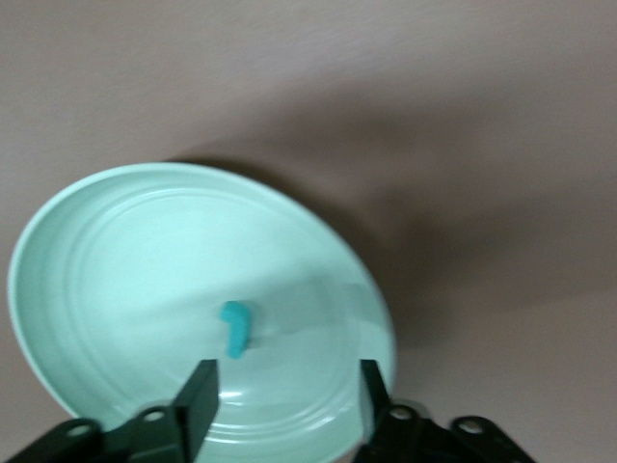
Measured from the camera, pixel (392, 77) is 6 in away.
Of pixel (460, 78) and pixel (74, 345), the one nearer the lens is pixel (460, 78).
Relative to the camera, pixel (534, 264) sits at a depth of 7 in.
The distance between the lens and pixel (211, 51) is 6 in.
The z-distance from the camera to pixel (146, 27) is 6 in.
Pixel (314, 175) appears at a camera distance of 7 in.
